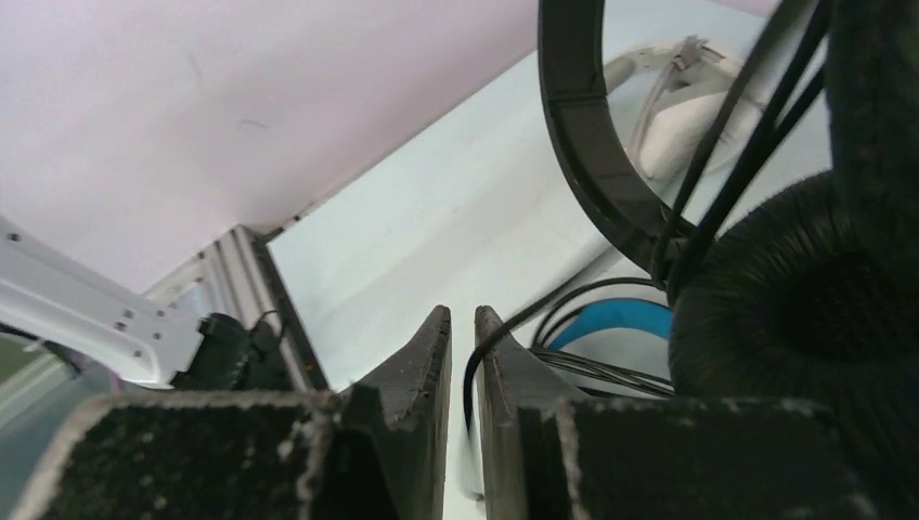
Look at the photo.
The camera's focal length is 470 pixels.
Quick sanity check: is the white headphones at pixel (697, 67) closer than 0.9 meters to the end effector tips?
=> Yes
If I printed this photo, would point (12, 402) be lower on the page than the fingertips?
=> Yes
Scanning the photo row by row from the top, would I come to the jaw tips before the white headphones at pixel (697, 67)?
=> No
